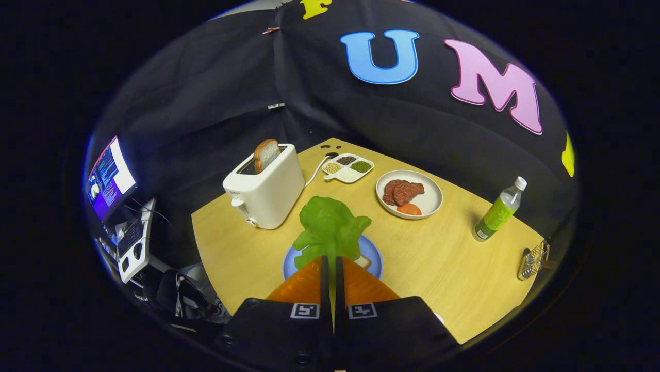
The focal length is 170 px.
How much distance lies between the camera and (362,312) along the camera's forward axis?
0.061 meters

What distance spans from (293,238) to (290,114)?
3.017ft

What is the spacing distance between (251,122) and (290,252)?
2.987ft

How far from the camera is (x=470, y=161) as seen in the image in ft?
1.414

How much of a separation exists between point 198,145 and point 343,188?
2.789 ft

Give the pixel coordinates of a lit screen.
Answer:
[109, 178]

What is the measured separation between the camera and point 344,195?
50.1 cm

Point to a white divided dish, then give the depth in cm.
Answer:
(348, 169), 57.6 cm

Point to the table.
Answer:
(443, 259)

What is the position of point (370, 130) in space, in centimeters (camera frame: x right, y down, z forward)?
(16.0, -31.1, 68.6)

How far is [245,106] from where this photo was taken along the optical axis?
76.2 centimetres

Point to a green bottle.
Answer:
(499,210)

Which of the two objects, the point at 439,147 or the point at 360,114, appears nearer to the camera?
the point at 439,147

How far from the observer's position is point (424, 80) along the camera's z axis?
14.51 inches

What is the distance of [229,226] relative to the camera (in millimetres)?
430

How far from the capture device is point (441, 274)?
272 mm

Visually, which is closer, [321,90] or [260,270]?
[260,270]

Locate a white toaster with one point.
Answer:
(265, 194)

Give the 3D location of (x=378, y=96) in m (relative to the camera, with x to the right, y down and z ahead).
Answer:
(0.172, -0.428, 0.540)

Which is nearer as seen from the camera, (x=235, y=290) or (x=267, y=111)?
(x=235, y=290)

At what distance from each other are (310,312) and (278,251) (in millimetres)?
335

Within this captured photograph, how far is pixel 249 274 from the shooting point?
12.24 inches

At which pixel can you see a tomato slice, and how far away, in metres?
(409, 209), 0.418 metres
